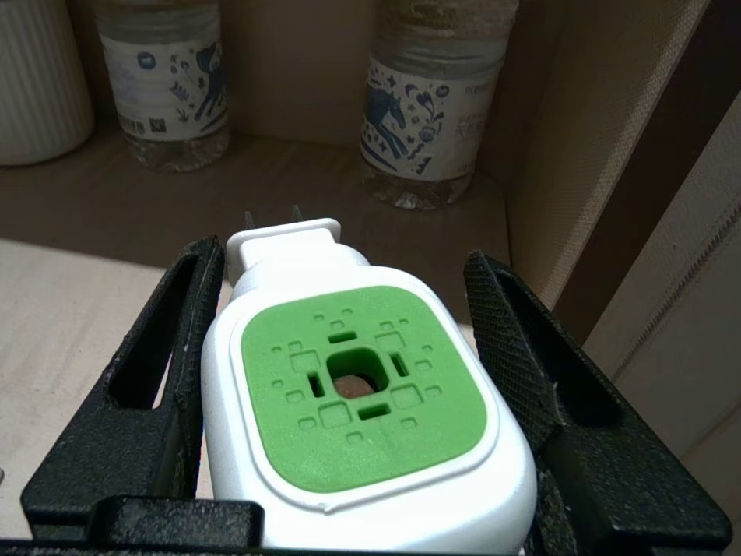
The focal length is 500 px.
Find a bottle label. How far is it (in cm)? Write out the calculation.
Position in the image: (166, 76)
Endpoints: (112, 87), (225, 87)
Size in the image = 225 - 112 = 113 px
Real size ≈ 6.7 cm
Depth = focal length × real size / size in the image = 500 × 6.7 / 113 = 29.6 cm
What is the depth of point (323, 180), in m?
0.323
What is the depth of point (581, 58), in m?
0.201
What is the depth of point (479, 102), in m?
0.255
